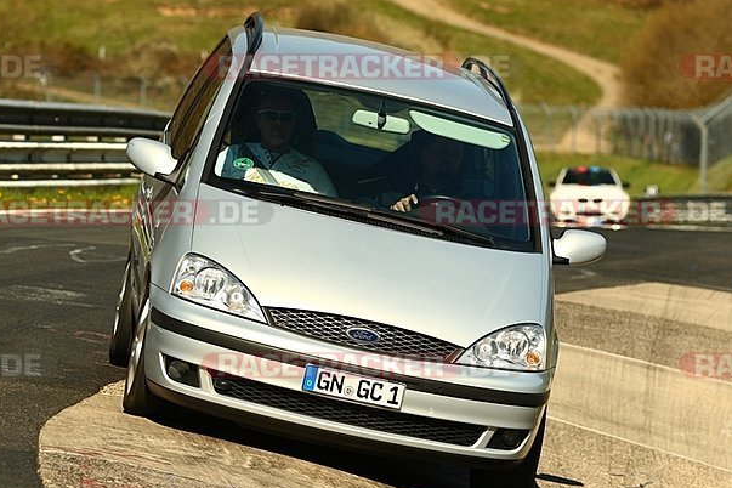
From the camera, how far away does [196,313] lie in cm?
1323

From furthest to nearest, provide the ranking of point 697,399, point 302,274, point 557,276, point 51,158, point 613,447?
point 51,158 > point 557,276 > point 697,399 > point 613,447 > point 302,274

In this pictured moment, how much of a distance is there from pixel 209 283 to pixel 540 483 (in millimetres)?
3430

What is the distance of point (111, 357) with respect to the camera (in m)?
17.8

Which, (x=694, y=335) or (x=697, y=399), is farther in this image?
(x=694, y=335)

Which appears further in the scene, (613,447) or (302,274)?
(613,447)

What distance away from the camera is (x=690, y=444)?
19.3m

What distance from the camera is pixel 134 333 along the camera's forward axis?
1490 centimetres

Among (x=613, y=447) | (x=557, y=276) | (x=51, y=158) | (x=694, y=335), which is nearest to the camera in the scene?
(x=613, y=447)

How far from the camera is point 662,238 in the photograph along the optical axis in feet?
169

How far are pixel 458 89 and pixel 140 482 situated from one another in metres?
5.15

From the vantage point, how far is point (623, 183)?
67452mm

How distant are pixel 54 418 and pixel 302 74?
255 centimetres

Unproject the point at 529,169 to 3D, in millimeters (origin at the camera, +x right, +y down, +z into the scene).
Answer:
(831, -379, 15916)

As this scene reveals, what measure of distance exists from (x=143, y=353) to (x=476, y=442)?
4.93 ft

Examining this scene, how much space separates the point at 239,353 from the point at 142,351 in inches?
32.4

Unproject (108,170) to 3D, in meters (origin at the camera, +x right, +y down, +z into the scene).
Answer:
(-3.84, -1.10, 46.77)

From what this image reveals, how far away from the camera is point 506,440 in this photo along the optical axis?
1367cm

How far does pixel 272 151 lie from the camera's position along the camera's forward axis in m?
15.3

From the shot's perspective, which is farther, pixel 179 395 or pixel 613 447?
pixel 613 447

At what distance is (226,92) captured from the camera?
1555cm

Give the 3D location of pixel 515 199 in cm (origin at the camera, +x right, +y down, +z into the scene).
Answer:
(74, -22, 1560)

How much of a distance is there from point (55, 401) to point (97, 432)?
4.74 ft
